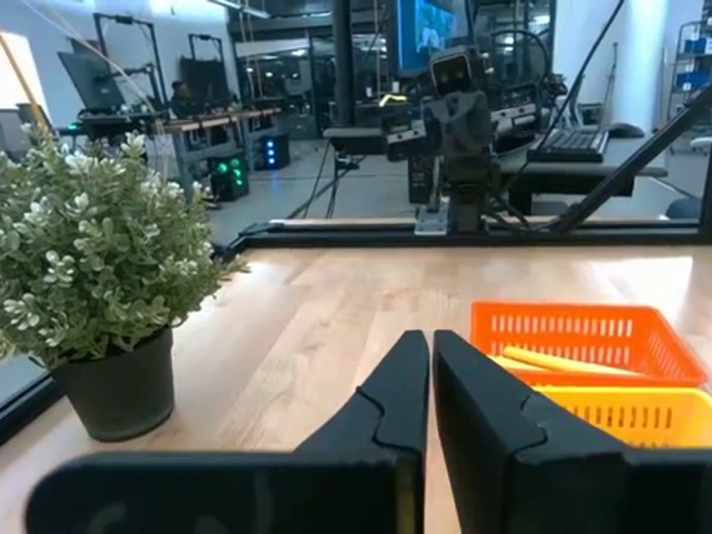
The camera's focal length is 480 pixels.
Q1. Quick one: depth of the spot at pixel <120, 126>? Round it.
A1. Estimated at 400cm.

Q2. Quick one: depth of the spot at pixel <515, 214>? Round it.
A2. Estimated at 75cm.

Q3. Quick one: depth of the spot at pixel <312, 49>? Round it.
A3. Estimated at 493cm.

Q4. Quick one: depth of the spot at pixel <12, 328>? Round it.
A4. Estimated at 28cm.

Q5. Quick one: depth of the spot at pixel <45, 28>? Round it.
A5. Estimated at 463cm.

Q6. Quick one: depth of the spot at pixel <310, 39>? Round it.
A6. Estimated at 489cm.

